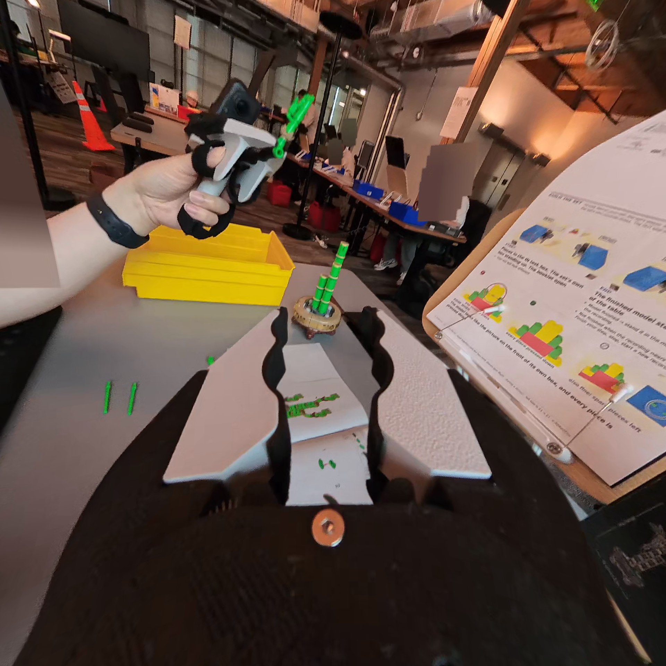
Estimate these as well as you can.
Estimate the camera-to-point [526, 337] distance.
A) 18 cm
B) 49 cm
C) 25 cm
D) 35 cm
D) 35 cm
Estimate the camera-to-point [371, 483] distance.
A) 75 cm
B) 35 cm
B) 35 cm
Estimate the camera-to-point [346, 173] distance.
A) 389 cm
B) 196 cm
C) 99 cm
A) 389 cm
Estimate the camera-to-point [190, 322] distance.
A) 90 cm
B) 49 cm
B) 49 cm
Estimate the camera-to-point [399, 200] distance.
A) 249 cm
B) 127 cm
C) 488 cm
A) 249 cm
